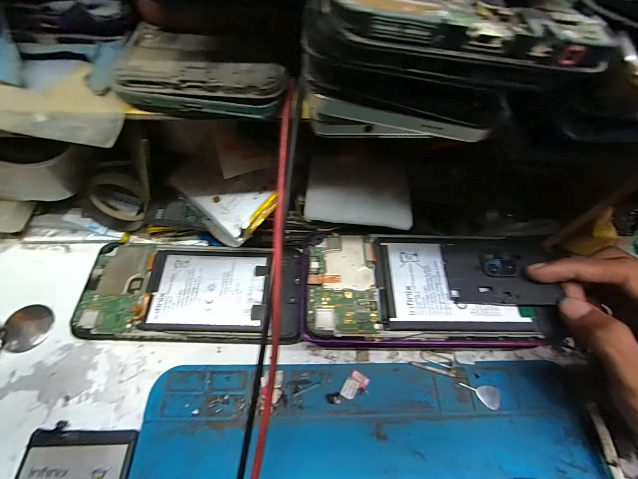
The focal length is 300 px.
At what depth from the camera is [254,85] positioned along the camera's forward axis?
123mm

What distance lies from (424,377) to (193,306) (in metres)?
0.172

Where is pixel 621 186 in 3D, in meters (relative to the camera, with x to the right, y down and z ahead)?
(0.193, -0.034, 0.191)

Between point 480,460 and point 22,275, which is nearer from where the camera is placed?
point 480,460

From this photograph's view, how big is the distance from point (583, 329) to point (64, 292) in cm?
34.7

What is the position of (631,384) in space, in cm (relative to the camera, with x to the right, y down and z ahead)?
(15.3, 7.1, 14.7)

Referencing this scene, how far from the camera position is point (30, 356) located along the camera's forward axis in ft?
0.692

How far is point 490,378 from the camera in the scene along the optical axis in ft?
0.698

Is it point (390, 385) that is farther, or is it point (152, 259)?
point (152, 259)

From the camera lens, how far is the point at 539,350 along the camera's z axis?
22.8 centimetres

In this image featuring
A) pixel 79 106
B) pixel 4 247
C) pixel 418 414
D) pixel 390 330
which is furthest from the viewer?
pixel 4 247

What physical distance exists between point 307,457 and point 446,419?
0.094 meters

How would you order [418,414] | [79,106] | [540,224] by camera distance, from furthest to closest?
1. [540,224]
2. [418,414]
3. [79,106]

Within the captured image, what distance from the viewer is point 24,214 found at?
0.239m

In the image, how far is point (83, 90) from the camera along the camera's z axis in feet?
0.433

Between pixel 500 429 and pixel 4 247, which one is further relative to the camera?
pixel 4 247

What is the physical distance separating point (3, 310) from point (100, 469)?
144mm

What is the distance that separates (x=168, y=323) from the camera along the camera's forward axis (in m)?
0.210

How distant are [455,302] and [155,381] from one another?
0.205 m

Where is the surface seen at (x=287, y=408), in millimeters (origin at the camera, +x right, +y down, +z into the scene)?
(-21, 112, 198)

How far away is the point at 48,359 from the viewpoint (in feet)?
0.689

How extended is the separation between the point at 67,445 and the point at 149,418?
0.047m

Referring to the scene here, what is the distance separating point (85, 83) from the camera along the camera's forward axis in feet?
0.431
